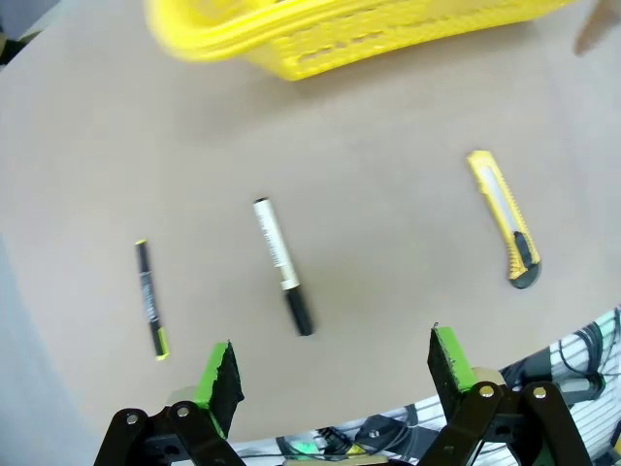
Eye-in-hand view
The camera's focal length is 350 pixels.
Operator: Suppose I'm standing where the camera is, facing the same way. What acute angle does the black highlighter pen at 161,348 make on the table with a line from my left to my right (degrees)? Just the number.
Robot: 83
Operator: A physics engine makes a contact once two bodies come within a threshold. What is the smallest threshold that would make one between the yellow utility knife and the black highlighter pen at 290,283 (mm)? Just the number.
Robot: 185
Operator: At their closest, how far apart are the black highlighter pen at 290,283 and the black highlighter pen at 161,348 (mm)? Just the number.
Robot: 126
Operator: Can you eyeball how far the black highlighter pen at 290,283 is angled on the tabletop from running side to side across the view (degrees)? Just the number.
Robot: 71
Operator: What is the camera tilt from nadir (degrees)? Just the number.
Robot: 10
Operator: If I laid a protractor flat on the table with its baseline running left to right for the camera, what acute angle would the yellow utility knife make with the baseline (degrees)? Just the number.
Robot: 66
